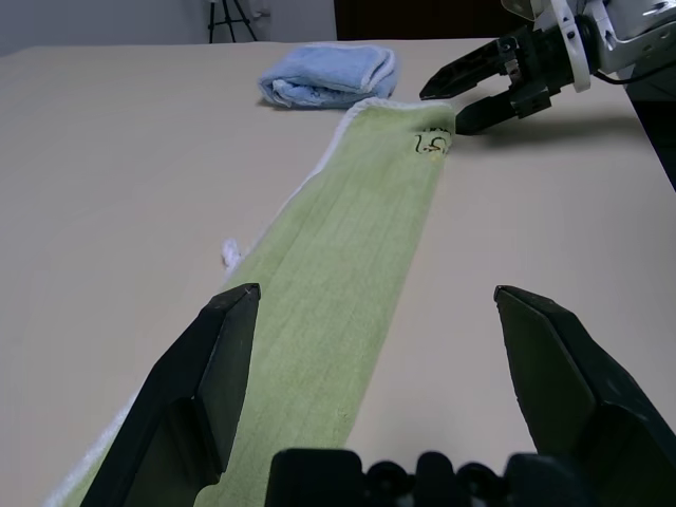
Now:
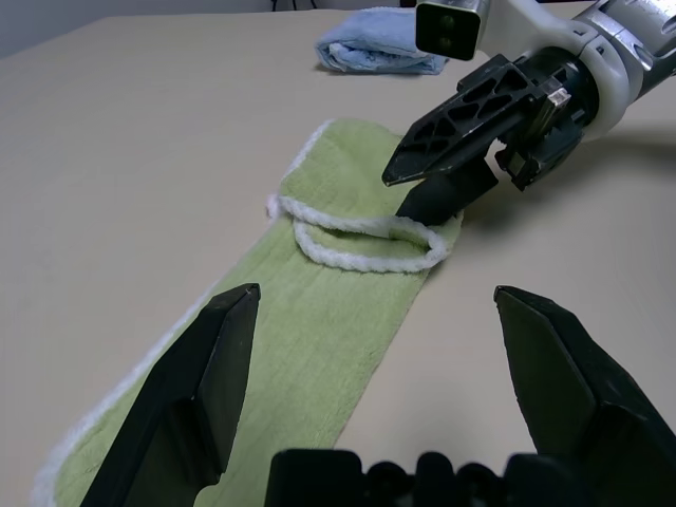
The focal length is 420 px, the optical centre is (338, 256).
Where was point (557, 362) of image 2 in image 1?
on the gripper
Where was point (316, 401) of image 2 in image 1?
hidden
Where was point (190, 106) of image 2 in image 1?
[131, 147]
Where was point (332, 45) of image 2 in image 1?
[275, 82]
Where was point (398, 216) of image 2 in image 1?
moved
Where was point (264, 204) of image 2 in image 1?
[219, 251]
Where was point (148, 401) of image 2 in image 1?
on the gripper
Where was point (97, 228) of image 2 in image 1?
[33, 289]
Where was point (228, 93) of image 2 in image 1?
[171, 132]
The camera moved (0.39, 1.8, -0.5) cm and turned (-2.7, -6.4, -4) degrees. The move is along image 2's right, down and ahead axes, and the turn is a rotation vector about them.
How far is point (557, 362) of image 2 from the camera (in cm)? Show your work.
Match in image 1: it moves with the camera, so can't triangulate
Estimated depth ≈ 9.1 cm
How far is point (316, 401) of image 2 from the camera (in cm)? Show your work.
Match in image 1: hidden, so can't triangulate
Estimated depth ≈ 20.5 cm
